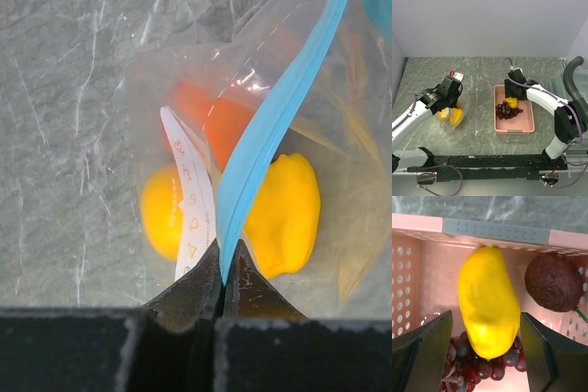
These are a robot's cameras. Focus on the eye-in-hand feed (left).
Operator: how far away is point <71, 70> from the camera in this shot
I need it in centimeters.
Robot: 35.8 cm
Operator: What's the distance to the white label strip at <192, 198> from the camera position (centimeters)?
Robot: 26.7 cm
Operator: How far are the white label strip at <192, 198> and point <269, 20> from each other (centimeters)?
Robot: 16.2 cm
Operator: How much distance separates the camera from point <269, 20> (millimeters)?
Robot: 302 mm
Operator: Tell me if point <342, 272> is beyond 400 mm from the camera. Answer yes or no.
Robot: no
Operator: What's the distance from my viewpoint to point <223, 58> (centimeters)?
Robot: 31.8 cm
